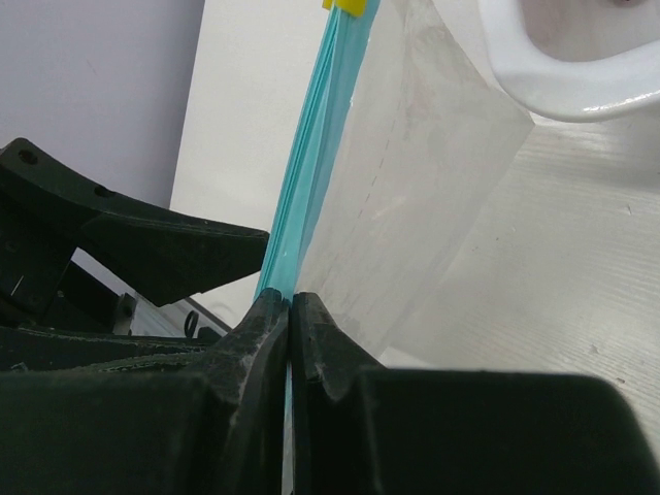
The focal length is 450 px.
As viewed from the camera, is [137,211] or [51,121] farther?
[51,121]

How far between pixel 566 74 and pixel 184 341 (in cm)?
17.7

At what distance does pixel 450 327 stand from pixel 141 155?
0.501 metres

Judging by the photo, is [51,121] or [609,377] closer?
[609,377]

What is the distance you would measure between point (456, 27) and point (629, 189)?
177mm

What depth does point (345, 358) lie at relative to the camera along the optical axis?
0.089 metres

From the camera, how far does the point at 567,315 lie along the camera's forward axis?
1.037ft

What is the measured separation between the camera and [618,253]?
11.69 inches

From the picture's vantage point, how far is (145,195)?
0.661 metres

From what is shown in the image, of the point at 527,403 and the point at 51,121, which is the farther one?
the point at 51,121

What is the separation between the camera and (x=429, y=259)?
1.227 feet

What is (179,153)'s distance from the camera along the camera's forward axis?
0.641m

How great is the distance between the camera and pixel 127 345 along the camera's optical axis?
14.0 centimetres

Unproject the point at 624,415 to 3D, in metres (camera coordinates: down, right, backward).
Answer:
(0.012, 0.022, -0.034)

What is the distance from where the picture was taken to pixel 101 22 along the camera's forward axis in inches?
21.29

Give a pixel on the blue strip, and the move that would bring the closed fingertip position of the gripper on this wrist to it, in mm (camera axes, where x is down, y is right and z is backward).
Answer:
(318, 165), offset (-42, 10, 19)

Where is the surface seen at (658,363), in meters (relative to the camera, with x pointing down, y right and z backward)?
(0.071, 0.200, -0.284)

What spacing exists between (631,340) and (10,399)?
34.2cm
